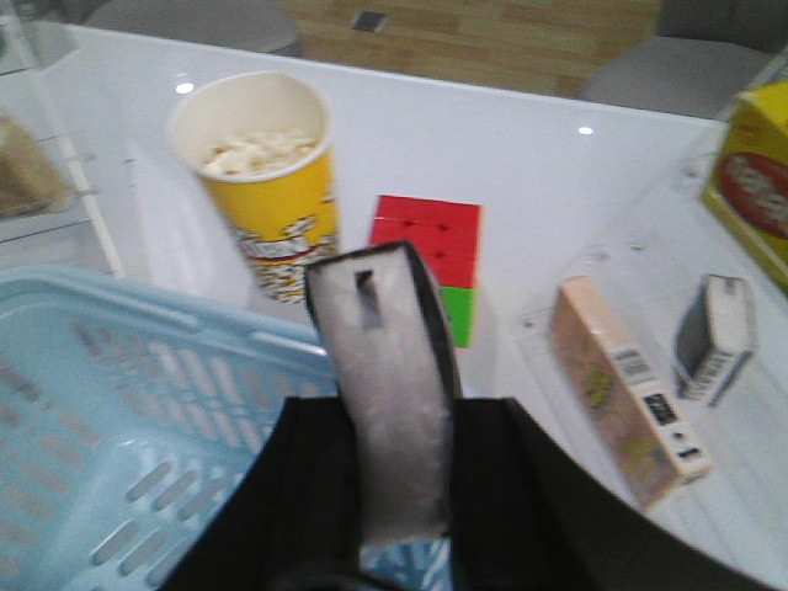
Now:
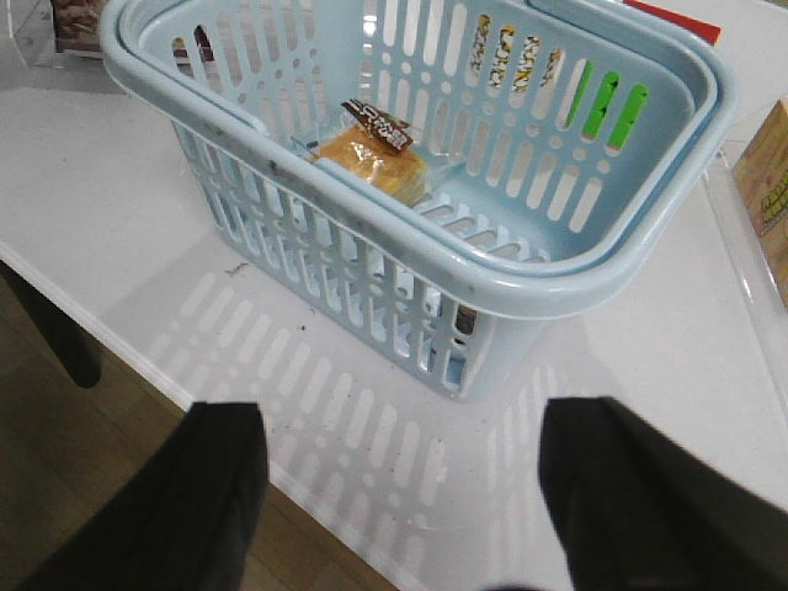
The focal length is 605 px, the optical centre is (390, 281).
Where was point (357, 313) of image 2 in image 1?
out of view
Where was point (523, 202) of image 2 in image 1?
hidden
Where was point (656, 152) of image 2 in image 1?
hidden
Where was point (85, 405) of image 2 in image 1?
out of view
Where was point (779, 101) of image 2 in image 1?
[561, 289]
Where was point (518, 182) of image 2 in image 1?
hidden
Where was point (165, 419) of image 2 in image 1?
out of view
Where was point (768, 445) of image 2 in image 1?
out of view
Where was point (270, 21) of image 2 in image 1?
out of view
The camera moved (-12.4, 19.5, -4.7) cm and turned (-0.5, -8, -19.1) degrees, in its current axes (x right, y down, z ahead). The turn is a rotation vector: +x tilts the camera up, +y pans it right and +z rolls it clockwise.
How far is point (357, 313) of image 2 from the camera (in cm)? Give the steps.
Match in image 1: out of view, so can't triangulate
Depth by eye ≈ 40.8 cm
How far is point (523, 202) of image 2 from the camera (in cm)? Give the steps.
Match in image 1: hidden, so can't triangulate
Depth by eye ≈ 47.7 cm
